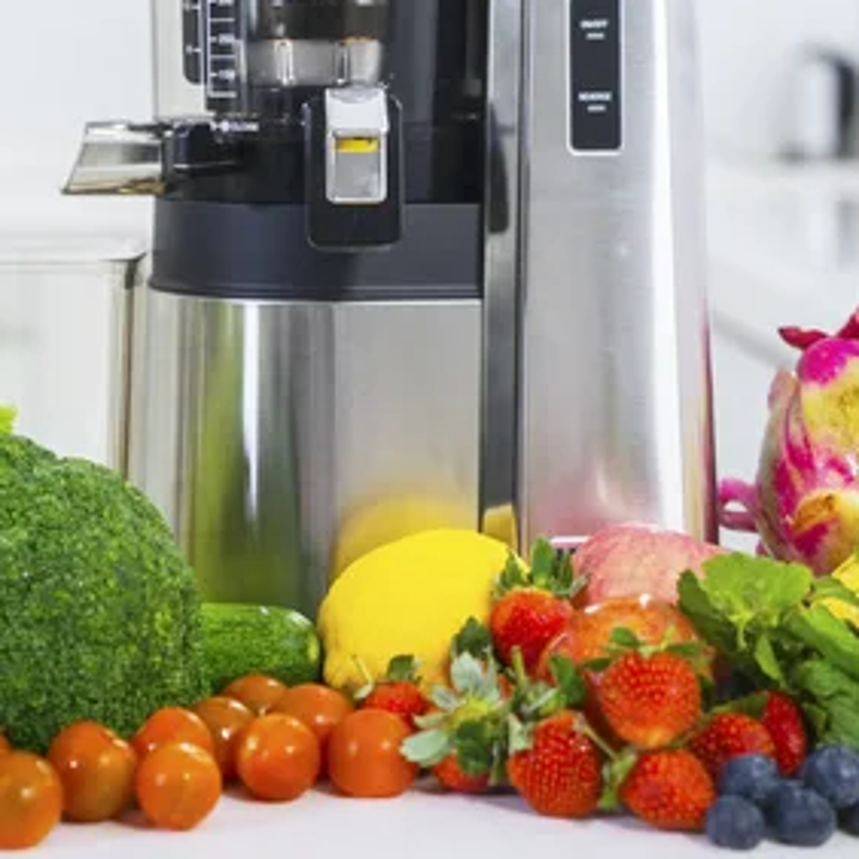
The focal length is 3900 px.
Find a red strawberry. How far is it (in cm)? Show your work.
Location: (531, 604)
Edges: (507, 665), (555, 549)
Size in pixels = sqrt((555 - 507)^2 + (665 - 549)^2) = 126 px
Physical size: about 4.6 cm
Depth = focal length * physical size / size in pixels = 3900 * 4.6 / 126 = 142.4 cm
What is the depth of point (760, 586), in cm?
136.3
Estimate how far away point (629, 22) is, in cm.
156.3
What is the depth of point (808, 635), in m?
1.364
